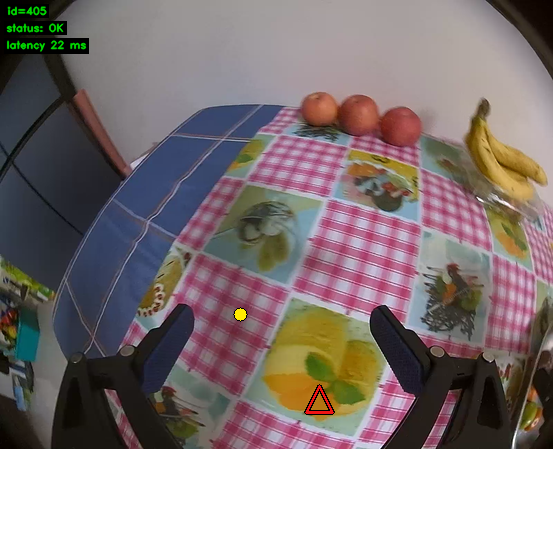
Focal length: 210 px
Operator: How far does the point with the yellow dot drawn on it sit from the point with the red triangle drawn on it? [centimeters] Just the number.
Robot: 11.8
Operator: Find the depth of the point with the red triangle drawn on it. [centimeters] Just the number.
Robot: 15.5
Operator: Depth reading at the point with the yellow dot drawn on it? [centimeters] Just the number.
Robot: 20.8
